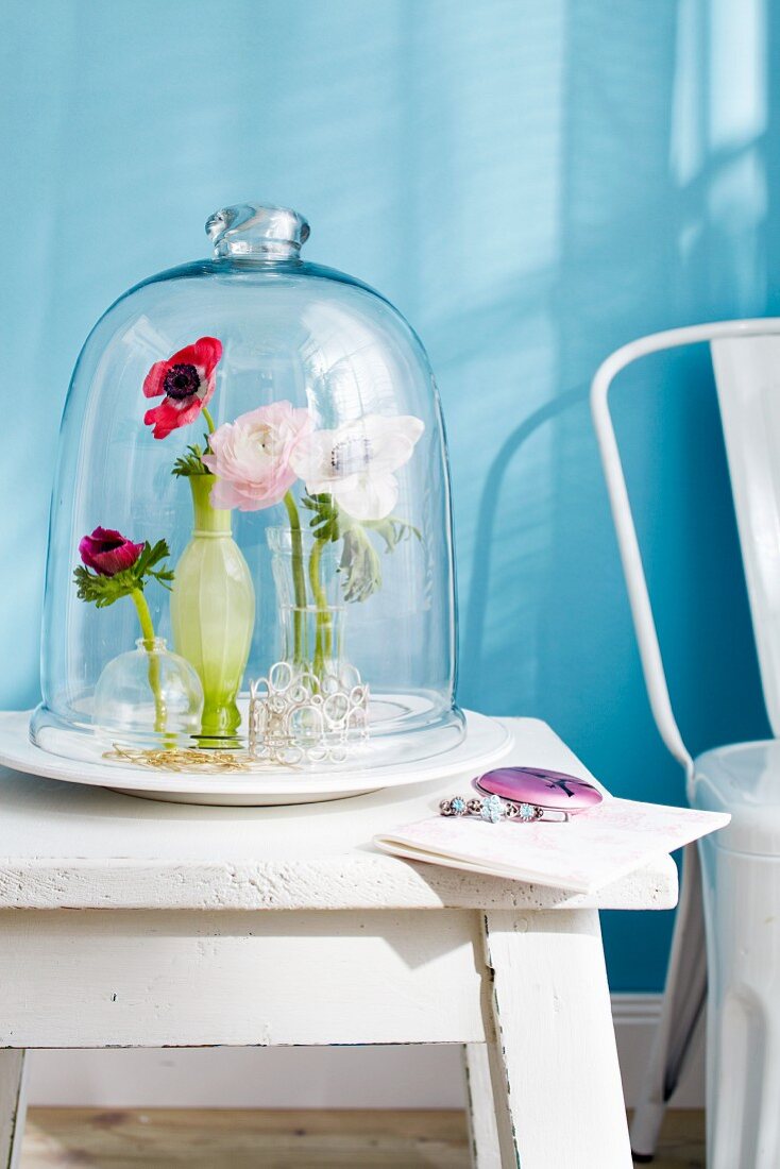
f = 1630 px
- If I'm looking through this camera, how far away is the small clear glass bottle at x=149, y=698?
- Roughly 0.92m.
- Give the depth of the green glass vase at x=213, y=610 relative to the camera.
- I'd estimate 0.94m.
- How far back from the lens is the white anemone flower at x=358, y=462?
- It's 0.94m away.
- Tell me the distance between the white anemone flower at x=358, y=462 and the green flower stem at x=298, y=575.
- Estimated: 0.07m.
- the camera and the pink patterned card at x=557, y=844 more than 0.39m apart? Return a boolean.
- True
